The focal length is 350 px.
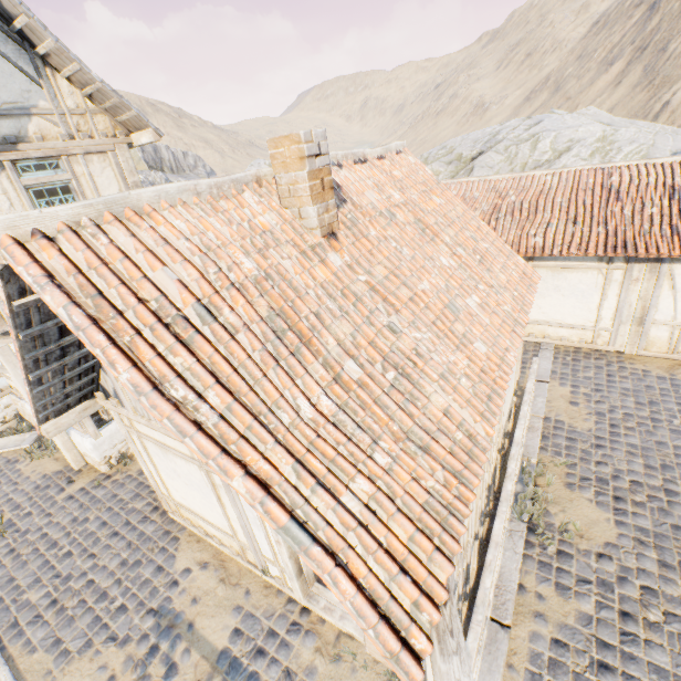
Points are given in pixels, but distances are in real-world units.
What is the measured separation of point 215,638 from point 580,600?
535 cm

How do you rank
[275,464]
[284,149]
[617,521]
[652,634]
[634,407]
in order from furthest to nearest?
[634,407] → [617,521] → [652,634] → [284,149] → [275,464]

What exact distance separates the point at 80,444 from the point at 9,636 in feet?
12.4

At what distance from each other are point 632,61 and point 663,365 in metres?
52.0

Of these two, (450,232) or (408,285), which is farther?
(450,232)

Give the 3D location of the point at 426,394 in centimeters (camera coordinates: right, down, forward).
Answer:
(96, 60, 400)

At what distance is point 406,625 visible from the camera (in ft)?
8.31

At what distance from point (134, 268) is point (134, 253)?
208mm

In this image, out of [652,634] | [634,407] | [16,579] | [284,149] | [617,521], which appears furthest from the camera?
[634,407]

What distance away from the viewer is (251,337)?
311 cm

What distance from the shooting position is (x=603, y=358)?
32.4ft

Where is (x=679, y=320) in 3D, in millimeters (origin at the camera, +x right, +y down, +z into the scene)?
(8455, -524, 8970)

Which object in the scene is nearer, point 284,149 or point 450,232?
point 284,149

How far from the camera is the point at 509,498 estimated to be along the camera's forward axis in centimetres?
535

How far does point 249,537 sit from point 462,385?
3.98 meters

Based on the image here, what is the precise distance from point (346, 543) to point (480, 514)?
3.73 metres

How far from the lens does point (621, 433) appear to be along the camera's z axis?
757cm

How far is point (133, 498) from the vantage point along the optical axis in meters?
7.88

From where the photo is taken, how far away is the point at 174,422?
7.99 feet

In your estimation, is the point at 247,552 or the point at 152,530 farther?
the point at 152,530

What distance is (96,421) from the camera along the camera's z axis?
8619 mm

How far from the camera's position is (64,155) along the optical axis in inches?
280

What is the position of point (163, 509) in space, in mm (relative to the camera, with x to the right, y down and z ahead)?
(-3778, 3573, 7509)
